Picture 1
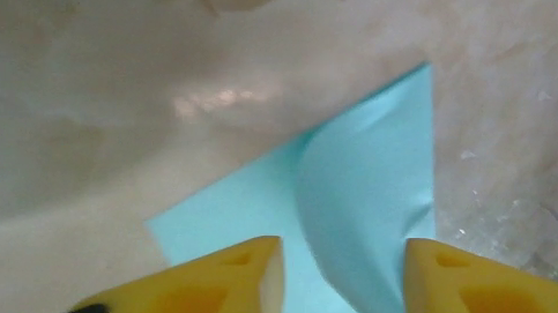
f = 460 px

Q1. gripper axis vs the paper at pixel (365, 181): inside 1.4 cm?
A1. No

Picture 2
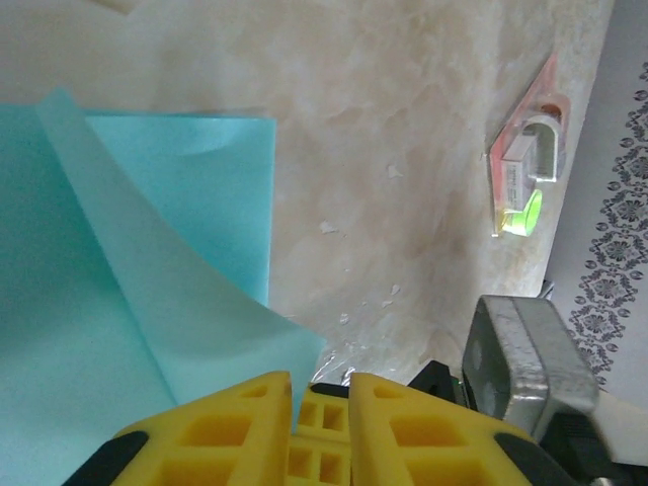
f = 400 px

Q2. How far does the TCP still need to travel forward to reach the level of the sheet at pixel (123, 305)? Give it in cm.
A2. ~2.5 cm

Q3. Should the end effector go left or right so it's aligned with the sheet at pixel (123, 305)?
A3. Left

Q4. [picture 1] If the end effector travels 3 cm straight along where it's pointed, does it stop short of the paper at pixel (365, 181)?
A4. Yes

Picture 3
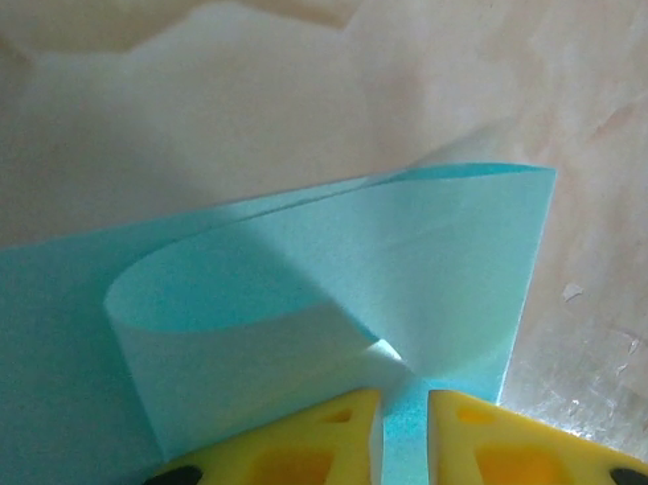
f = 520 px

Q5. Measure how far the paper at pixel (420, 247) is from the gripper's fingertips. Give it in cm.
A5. ~3.1 cm

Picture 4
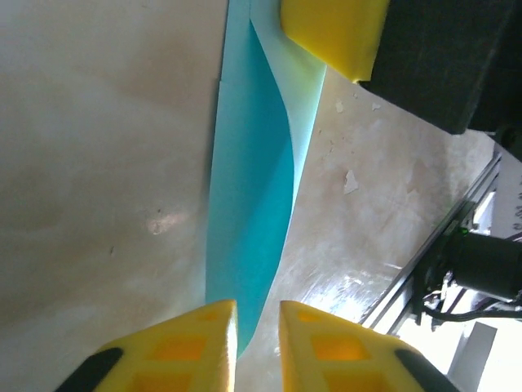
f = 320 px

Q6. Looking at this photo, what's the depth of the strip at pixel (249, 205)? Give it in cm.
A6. ~11.9 cm

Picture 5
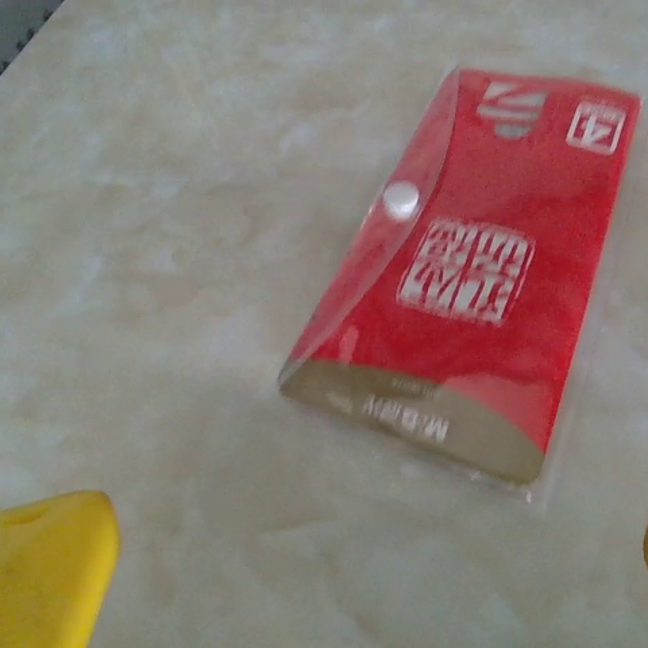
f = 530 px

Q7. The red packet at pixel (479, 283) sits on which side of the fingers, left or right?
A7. Right

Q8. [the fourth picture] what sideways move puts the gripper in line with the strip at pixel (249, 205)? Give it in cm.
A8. 0.3 cm left

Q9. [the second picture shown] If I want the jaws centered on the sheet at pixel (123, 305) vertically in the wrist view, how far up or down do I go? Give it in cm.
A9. 0.7 cm up

